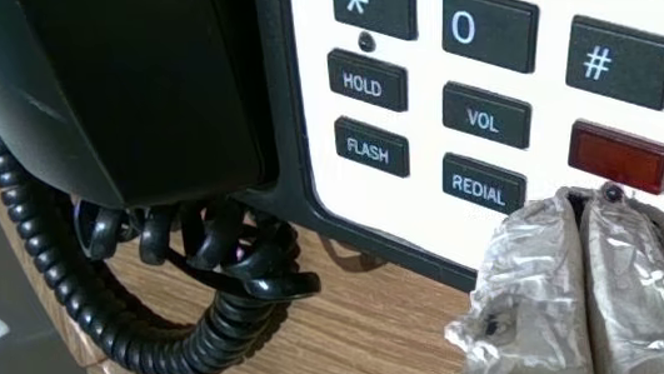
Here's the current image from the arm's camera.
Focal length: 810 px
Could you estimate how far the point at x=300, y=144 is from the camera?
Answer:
The camera is 5.8 in from the point at x=300, y=144.
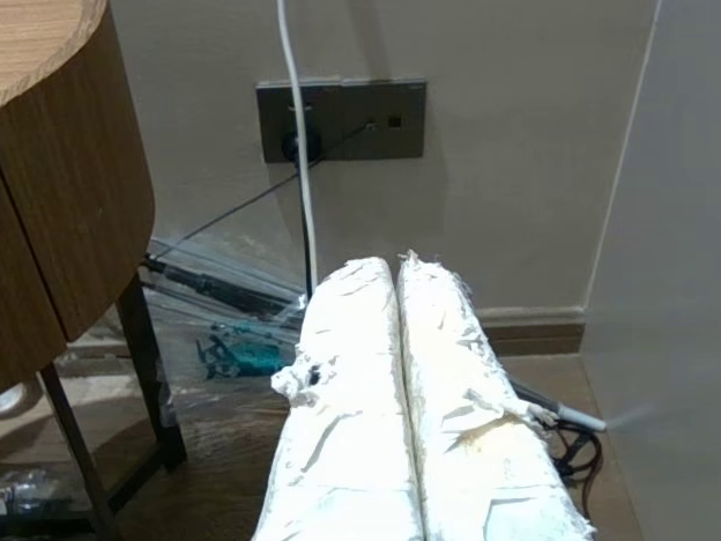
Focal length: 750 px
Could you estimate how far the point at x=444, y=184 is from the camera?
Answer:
The camera is 33.3 in from the point at x=444, y=184.
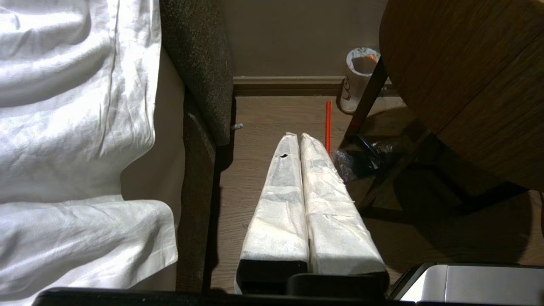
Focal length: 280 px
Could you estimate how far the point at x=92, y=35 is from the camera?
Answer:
The camera is 8.6 in from the point at x=92, y=35.
